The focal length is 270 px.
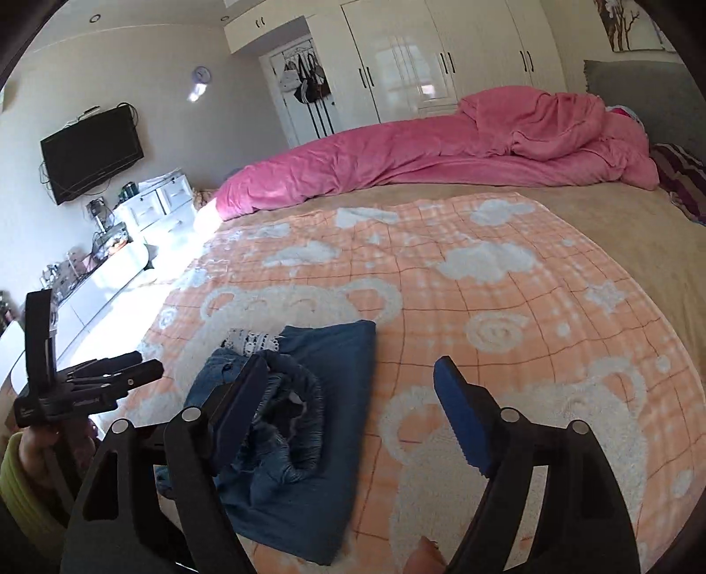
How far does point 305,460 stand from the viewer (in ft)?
0.591

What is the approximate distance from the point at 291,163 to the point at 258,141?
7.558 ft

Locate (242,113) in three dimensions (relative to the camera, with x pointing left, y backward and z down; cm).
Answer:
(116.6, -229.9, -191.6)

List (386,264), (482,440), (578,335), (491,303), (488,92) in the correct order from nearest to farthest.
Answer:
(482,440) → (578,335) → (491,303) → (386,264) → (488,92)

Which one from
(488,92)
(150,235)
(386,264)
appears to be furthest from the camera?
(150,235)

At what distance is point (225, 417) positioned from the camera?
0.240ft

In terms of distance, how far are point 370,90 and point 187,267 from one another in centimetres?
237.5

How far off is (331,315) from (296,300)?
0.074 m

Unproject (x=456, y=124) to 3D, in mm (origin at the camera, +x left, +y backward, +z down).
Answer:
(-332, -687, -524)

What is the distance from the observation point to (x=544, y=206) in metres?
0.423

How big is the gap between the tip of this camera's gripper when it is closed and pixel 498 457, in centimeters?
8.4

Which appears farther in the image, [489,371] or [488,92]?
[488,92]

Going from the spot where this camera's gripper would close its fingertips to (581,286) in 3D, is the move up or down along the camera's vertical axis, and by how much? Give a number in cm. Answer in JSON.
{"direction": "up", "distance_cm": 4.3}

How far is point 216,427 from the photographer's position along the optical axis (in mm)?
68

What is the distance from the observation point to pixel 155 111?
135.4 centimetres

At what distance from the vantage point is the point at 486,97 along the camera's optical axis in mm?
636

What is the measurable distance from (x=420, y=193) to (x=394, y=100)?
2.088 m

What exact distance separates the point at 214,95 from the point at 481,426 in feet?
9.858

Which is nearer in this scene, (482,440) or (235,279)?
(482,440)

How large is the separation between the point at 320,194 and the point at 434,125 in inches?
17.58

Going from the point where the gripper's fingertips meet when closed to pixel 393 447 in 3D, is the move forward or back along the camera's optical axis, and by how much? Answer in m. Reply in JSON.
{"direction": "forward", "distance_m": 0.052}

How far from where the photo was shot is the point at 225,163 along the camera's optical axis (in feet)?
7.136

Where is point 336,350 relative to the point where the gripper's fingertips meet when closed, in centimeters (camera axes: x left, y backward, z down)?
(1.5, -13.5, 2.2)

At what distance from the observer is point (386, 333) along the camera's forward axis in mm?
289

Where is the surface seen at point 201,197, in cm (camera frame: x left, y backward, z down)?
(103.9, -160.6, -65.3)

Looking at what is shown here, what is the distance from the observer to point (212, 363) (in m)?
0.252

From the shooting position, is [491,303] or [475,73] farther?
[475,73]
